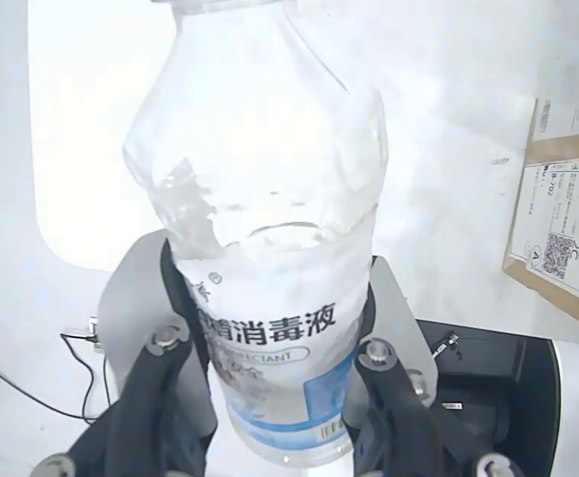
extra depth of pixel (135, 7) over pixel (156, 162): 24.3 cm.
pixel (166, 336) z-depth: 9.2 cm.
pixel (511, 235) depth estimate: 31.5 cm.
